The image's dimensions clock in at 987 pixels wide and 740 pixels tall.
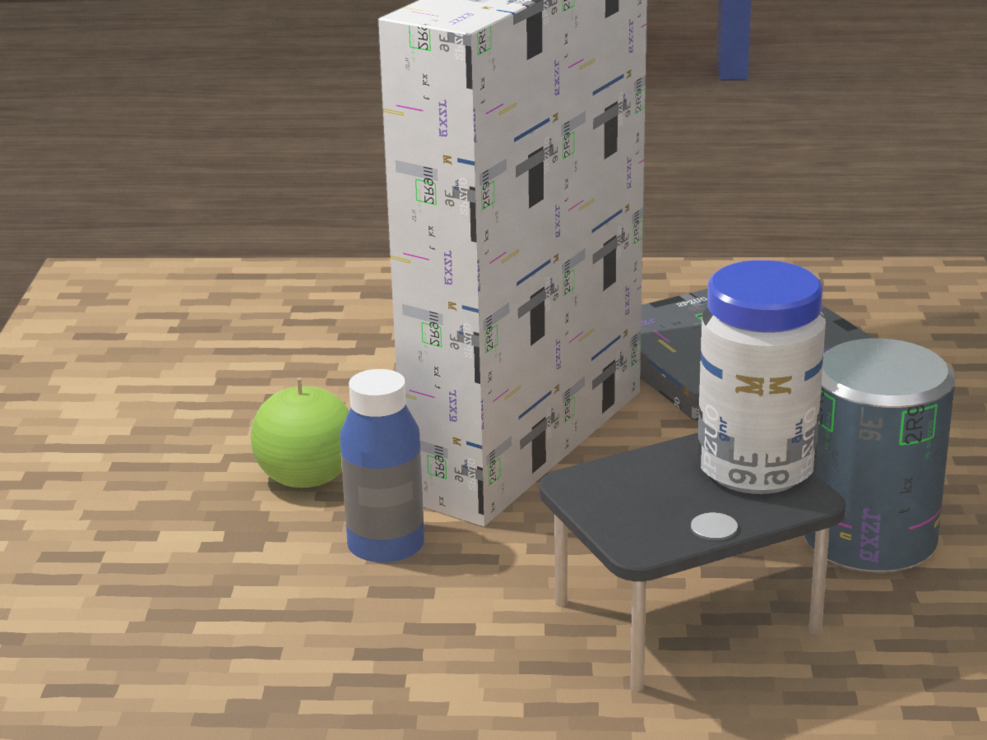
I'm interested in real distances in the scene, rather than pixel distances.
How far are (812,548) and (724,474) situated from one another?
11.8 cm

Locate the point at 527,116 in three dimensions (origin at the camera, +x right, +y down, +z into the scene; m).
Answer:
(0.018, -0.135, 0.997)

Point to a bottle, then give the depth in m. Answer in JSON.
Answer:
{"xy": [382, 469], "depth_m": 1.006}

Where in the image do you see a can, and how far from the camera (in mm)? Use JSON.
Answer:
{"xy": [884, 451], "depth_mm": 974}

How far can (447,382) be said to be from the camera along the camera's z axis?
1034mm

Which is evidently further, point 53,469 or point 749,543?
point 53,469

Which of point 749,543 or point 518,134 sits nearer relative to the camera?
point 749,543

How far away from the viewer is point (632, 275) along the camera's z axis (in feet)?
3.78

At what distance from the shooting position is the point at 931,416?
97.0 cm

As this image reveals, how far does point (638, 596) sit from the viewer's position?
0.90 m

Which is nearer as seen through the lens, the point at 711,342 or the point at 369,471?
the point at 711,342

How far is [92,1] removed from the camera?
13.794 ft

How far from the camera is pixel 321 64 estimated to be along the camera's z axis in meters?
3.77

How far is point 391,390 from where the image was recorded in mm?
997

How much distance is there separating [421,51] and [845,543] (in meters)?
0.35

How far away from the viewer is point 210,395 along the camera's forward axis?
47.70 inches

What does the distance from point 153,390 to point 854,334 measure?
0.46 meters

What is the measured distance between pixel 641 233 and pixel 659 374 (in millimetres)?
99

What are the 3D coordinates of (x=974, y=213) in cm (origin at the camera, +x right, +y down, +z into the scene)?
(77.8, -25.4, 302.5)
